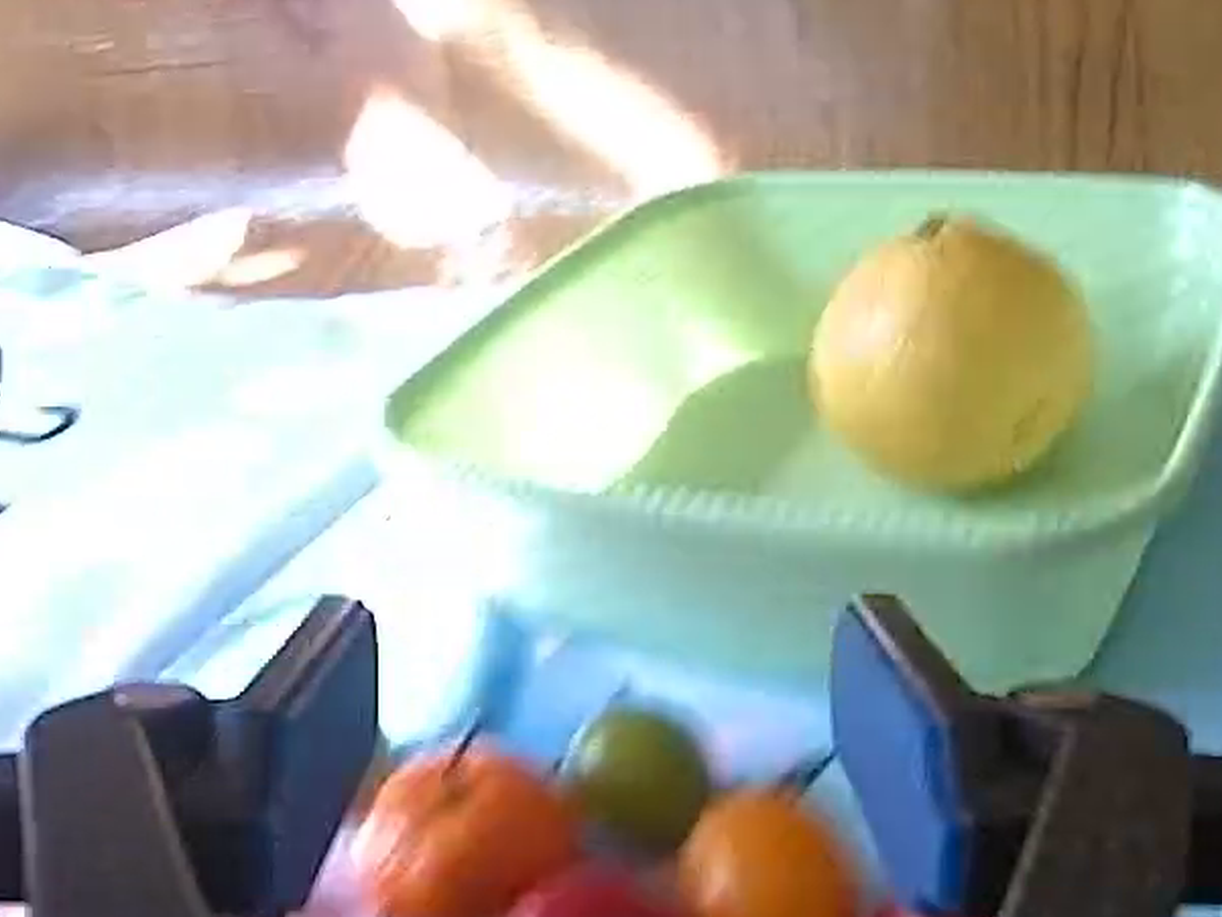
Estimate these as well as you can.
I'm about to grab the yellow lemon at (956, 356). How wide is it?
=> Around 62 mm
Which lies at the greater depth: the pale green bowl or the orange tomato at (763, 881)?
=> The pale green bowl
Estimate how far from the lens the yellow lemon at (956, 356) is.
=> Around 326 mm
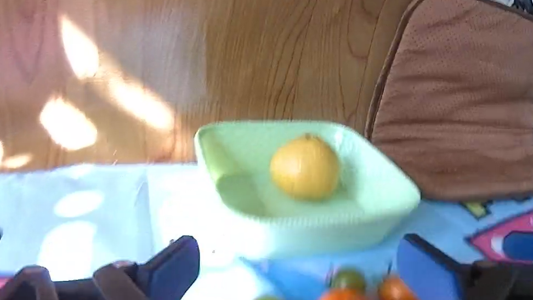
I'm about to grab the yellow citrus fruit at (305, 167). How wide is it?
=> Around 64 mm
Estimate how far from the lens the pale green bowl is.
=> Around 396 mm
